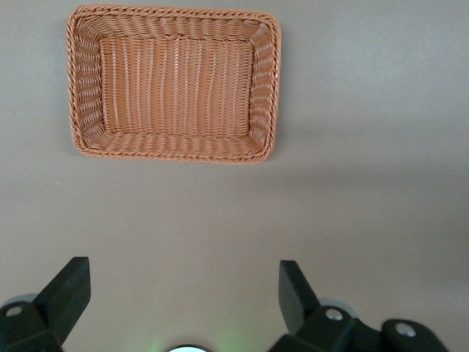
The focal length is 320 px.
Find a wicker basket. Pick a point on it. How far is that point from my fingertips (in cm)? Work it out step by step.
Where the fingertips would meet: pixel (185, 277), depth ≈ 16.4 cm
Wicker basket: pixel (172, 83), depth ≈ 58.7 cm
Ahead = object depth − fingertip depth = 58.7 − 16.4 = 42.3 cm
Right of the fingertips ≈ -5.0 cm
Down from the fingertips ≈ -19.4 cm
Total distance = √(ahead² + right² + down²) = √(42.3² + (-5.0)² + (-19.4)²) = 46.8 cm
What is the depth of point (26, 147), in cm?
61.5
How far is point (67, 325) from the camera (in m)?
0.128
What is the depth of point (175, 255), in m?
0.657
